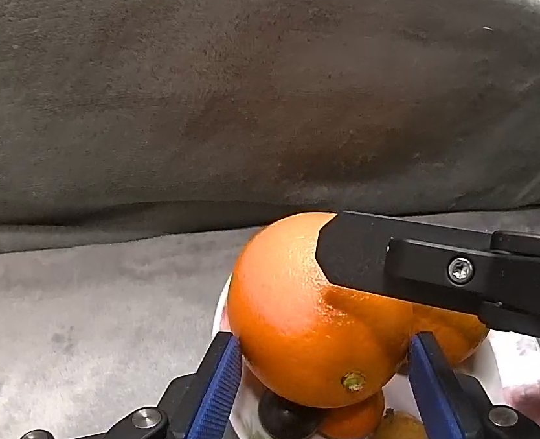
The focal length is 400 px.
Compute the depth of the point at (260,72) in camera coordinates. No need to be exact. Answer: Roughly 7 in.
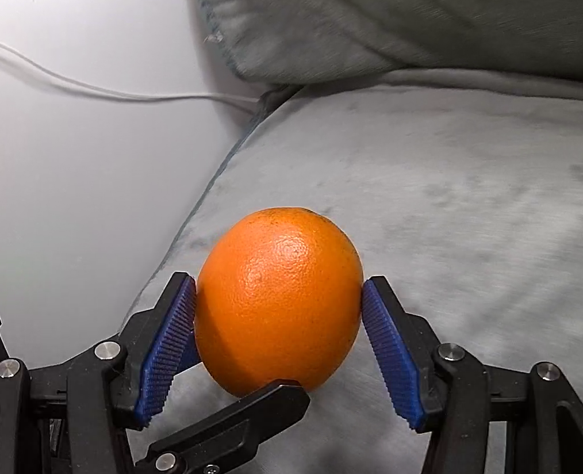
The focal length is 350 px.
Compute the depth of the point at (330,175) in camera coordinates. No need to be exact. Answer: Roughly 11 in.
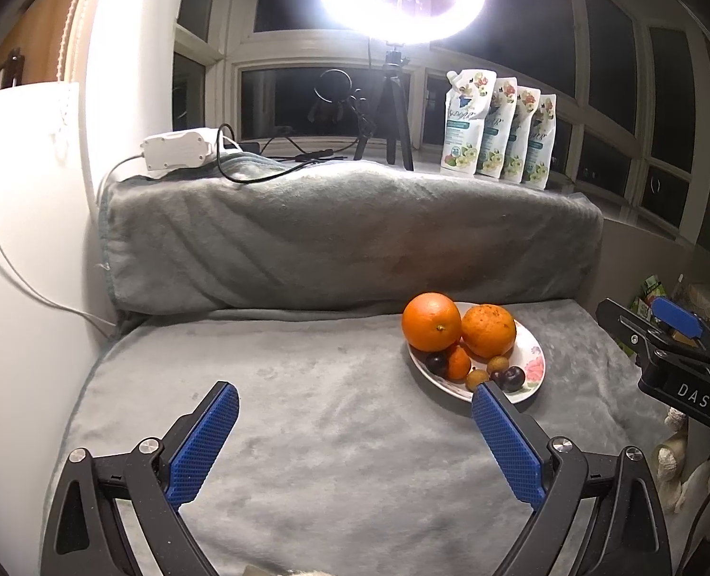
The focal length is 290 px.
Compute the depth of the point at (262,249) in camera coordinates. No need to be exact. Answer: Roughly 13 in.
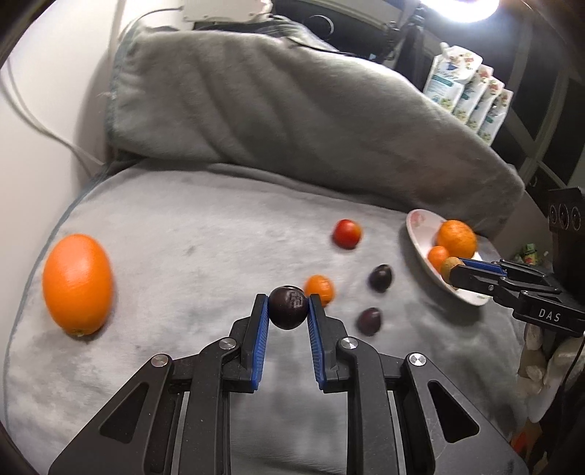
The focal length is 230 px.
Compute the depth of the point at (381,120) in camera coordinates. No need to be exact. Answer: Roughly 9 in.
